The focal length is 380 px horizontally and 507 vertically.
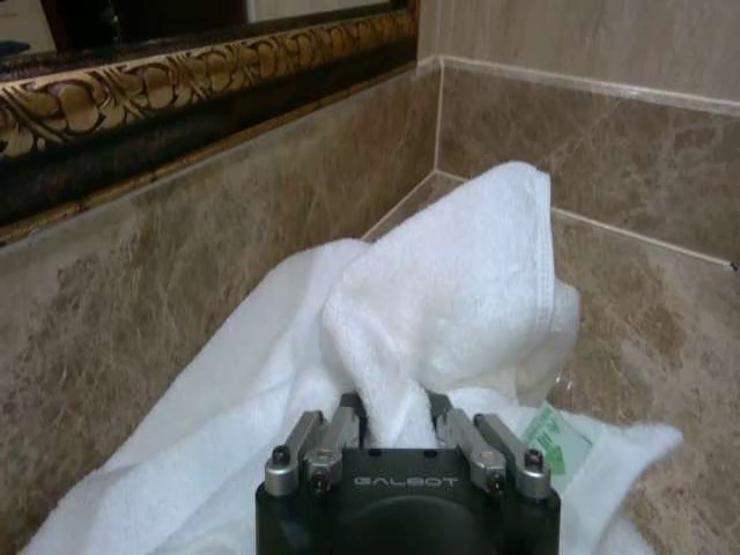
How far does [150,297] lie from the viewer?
22.7 cm

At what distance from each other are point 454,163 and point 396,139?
0.430ft

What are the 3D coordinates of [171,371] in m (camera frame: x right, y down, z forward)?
(-0.136, 0.045, 0.252)

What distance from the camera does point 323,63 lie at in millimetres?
298

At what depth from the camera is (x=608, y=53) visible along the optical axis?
0.418m

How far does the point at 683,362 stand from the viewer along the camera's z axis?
317 mm

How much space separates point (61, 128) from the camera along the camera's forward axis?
6.55 inches

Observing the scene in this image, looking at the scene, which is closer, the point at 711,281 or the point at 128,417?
the point at 128,417

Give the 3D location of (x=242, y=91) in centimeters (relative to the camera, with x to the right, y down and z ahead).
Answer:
(-8.5, -9.1, 24.0)

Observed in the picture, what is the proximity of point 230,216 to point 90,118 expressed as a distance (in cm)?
9.9

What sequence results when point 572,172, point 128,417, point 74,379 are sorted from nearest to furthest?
point 74,379
point 128,417
point 572,172

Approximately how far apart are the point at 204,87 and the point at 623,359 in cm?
35.0

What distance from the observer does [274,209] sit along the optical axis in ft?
0.992

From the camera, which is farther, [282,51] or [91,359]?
[282,51]

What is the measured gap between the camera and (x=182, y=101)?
20.8cm

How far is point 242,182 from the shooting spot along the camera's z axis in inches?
10.58

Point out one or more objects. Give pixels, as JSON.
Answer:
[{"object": "towel", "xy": [463, 266]}, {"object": "small green packet", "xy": [553, 434]}]

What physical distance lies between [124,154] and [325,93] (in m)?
0.168
